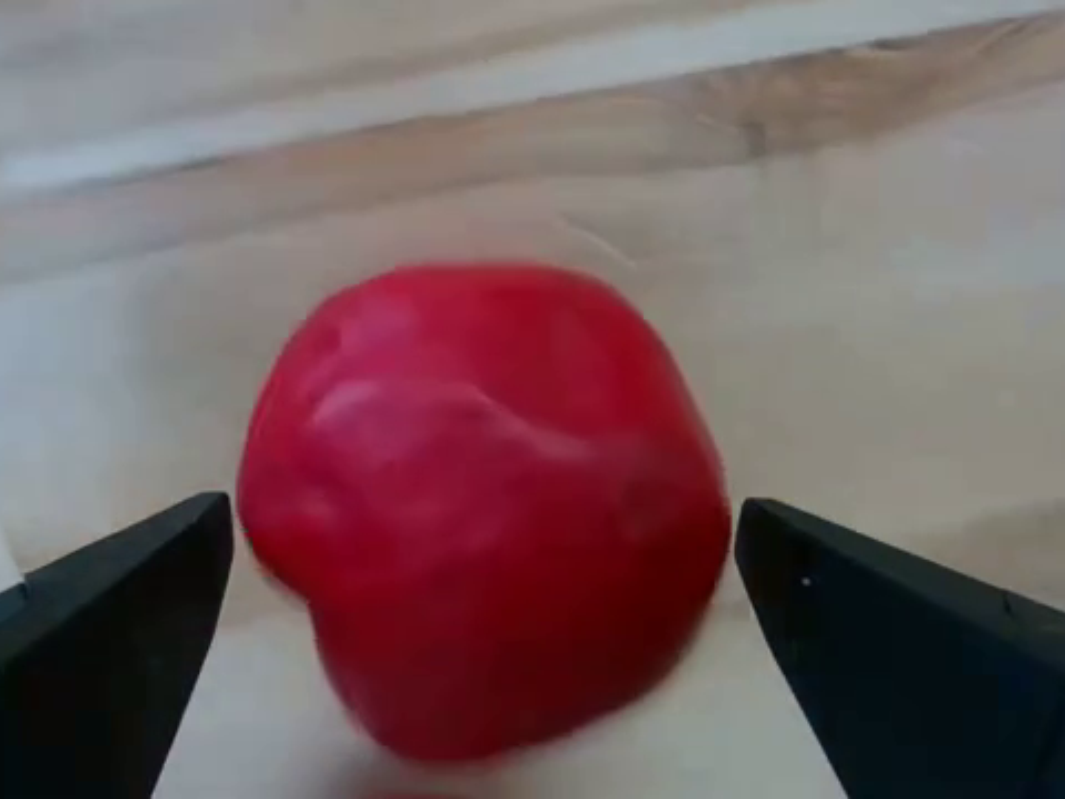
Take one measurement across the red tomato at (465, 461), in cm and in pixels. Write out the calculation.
Real span ≈ 6.3 cm
Edges: (378, 279), (590, 719)
Span in the image = √((590 − 378)² + (719 − 279)²) = 488 px
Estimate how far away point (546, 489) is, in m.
0.083
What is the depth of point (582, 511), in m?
0.084
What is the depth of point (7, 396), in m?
0.129
